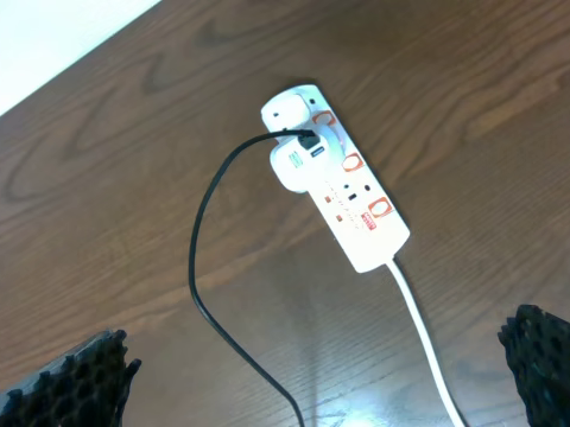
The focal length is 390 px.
Quick one: how much further out is the spot at pixel (235,58) than the spot at pixel (448,288)? Measure in cm. Roughly is fine.

approx. 8 cm

Give an estimate of the distance between the spot at pixel (448,288) and the spot at pixel (467,27). Measure in cm. Roughly is fine.

approx. 28 cm

what is distance of the spot at pixel (158,375) to the camera
Measure in cm. Roughly is fine.

approx. 45 cm

Now find how far the spot at pixel (252,329) is from the spot at pixel (158,375). Measure in cm. Roughly is fine.

approx. 13 cm

So how far away from us is the spot at pixel (467,27) in this picture? Measure in cm. Roughly is fine.

approx. 40 cm

If you measured straight from the spot at pixel (175,298) to the spot at pixel (195,97) with a ruler, what would you get? Measure in cm. Roughly is fine.

approx. 24 cm

Distance of the spot at pixel (195,97) from the lens? Measure in cm. Roughly is fine.

approx. 47 cm

At what distance from the camera does the spot at pixel (252,329) appear? Measure in cm. Roughly is fine.

approx. 42 cm

